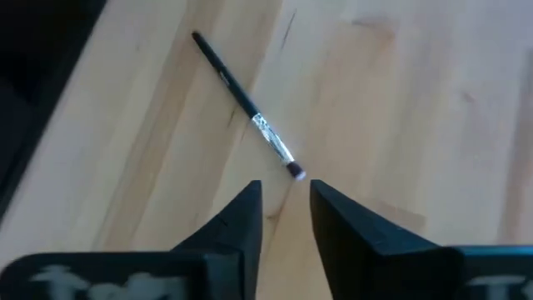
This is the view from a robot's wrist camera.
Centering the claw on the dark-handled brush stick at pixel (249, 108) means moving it 2 cm left and 1 cm up.
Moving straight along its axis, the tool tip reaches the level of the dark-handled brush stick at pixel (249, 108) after 9 cm.
